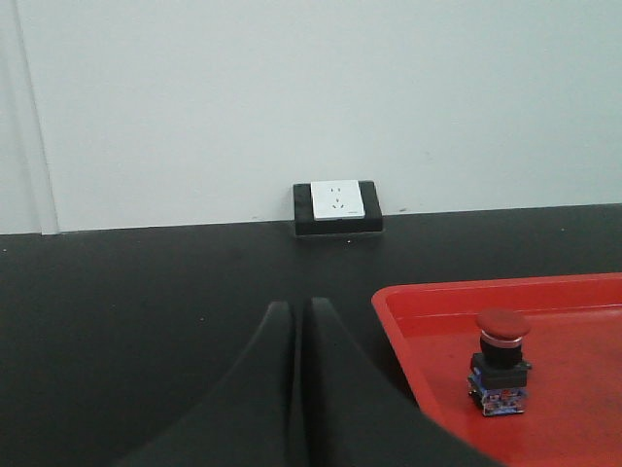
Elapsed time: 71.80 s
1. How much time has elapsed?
The elapsed time is 71.80 s.
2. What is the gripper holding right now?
The gripper doesn't appear to be holding anything.
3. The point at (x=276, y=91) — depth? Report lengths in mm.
820
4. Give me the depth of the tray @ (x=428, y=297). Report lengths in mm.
521
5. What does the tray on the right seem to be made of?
It seems to be made of plastic.
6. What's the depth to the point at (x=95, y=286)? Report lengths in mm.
641
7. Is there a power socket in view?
Yes, there is a white power socket near the wall.
